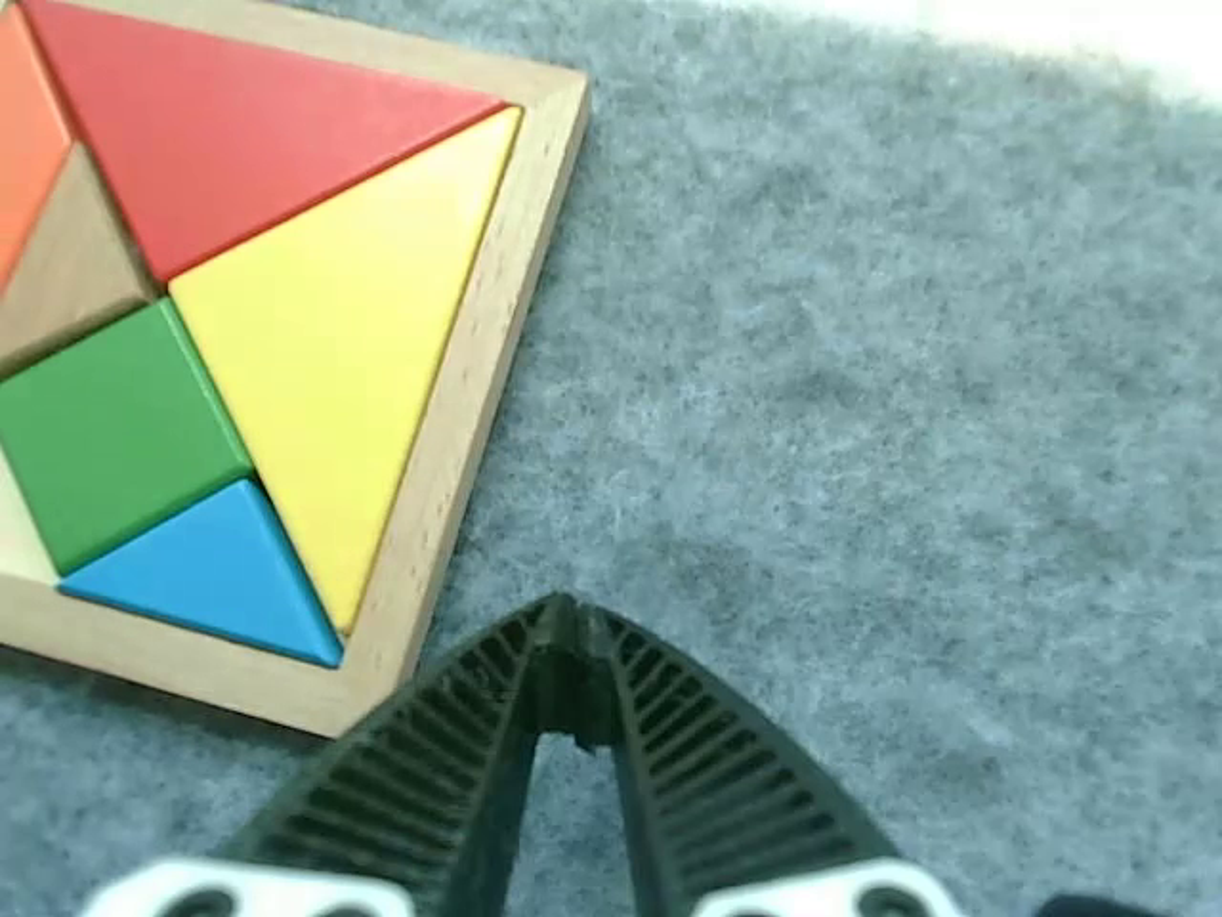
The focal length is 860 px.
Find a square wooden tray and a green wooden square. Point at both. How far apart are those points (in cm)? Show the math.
Square wooden tray: at (510, 325), depth ≈ 14.2 cm
Green wooden square: at (117, 432), depth ≈ 13.6 cm
Offset in the image plane ≈ 6.3 cm
Depth offset = 14.2 - 13.6 = 0.6 cm
Straight-line distance = sqrt(offset in the image plane^2 + depth offset^2) = sqrt(6.3^2 + 0.6^2) = 6.3 cm
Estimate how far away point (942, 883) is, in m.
0.13
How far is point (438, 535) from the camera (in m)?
0.13
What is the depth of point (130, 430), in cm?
13.6
